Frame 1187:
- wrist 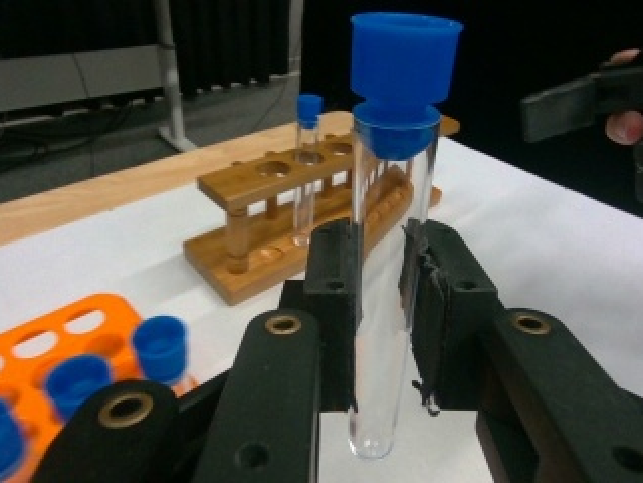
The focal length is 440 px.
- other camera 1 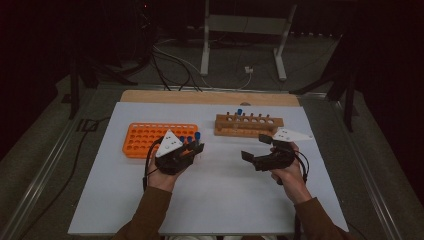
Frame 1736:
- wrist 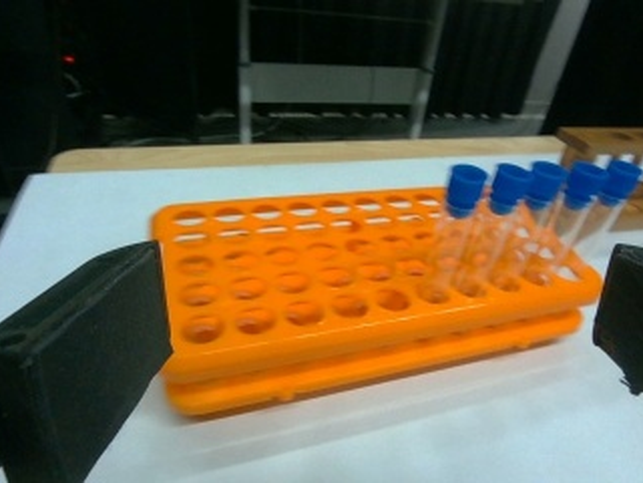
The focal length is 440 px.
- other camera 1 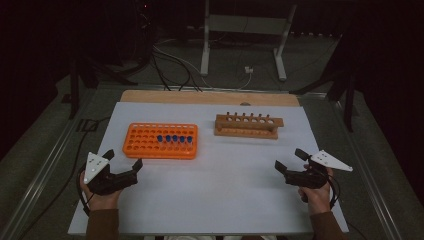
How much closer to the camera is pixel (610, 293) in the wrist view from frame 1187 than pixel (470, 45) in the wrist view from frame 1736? 196.0 centimetres
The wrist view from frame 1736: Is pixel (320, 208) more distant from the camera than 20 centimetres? yes
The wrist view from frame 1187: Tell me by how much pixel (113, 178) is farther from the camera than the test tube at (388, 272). approximately 39.3 centimetres
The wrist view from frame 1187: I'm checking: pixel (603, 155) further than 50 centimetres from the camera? yes
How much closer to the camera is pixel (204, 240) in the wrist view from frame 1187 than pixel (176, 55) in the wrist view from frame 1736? 120.5 centimetres
